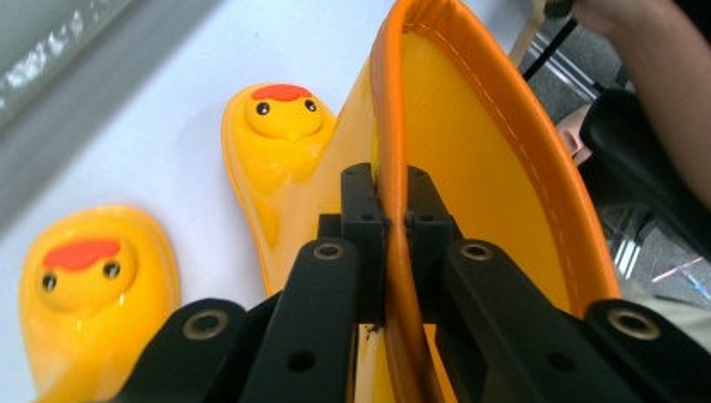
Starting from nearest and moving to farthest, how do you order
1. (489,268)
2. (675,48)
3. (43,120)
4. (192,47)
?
(489,268) → (43,120) → (192,47) → (675,48)

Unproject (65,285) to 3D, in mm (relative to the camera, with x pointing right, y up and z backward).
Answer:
(-157, -46, -202)

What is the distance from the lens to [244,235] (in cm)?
28.1

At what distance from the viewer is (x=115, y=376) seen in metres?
0.205

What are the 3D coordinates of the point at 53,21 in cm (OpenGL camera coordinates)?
(-21.2, 12.7, -26.1)

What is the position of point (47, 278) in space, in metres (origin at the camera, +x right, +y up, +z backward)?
(-0.168, -0.042, -0.202)

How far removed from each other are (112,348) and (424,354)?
0.658 ft

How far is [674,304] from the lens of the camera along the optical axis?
39.8cm

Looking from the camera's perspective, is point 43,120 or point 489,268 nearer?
point 489,268

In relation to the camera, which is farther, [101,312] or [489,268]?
[101,312]

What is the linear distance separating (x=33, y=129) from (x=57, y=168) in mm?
31

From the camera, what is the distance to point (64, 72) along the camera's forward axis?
260 mm

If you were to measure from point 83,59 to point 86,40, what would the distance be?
0.044ft

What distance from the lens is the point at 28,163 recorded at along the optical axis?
247 millimetres

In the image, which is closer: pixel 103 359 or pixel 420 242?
pixel 420 242

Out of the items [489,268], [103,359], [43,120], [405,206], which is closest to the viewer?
[489,268]

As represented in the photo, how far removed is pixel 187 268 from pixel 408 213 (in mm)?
225

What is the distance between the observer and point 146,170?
10.52 inches

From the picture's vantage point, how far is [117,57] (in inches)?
10.70

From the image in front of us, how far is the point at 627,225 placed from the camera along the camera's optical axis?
1.247m

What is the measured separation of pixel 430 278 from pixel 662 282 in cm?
157.8

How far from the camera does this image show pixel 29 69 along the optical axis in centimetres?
25.2

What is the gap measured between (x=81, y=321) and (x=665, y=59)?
0.507m
